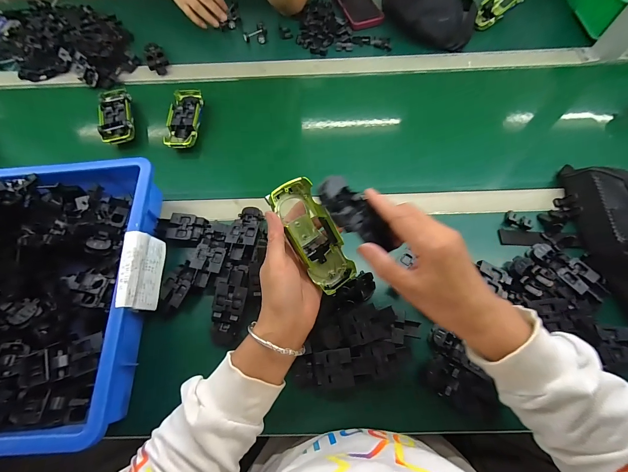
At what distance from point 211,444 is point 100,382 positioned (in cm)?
14.6

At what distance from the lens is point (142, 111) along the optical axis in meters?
0.610

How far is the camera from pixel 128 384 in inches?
14.10

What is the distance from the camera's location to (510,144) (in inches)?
34.40

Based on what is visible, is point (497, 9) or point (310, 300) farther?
point (497, 9)

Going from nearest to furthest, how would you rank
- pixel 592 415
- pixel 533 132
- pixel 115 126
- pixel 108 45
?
pixel 592 415 → pixel 115 126 → pixel 108 45 → pixel 533 132

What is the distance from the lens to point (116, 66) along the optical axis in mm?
614

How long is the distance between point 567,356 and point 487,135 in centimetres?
88.7

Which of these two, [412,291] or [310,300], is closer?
[412,291]

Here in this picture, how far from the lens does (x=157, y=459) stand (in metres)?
0.257

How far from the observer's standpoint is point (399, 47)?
0.633 meters

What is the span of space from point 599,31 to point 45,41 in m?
1.206

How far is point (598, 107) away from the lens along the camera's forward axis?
0.676 m

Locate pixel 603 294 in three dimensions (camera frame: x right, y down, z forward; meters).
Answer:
(0.391, 0.078, 0.382)

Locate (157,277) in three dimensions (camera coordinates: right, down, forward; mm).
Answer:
(-224, 59, 406)

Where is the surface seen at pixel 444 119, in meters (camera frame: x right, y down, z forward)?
(0.464, -0.414, 1.004)

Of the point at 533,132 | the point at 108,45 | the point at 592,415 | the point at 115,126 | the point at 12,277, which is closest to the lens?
the point at 592,415

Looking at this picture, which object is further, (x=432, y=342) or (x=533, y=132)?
(x=533, y=132)

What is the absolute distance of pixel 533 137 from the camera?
31.74 inches

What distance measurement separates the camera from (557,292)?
15.19 inches

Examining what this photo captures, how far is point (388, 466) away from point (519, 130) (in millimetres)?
964

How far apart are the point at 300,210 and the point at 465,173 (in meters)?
0.917

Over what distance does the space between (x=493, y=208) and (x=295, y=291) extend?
0.372m
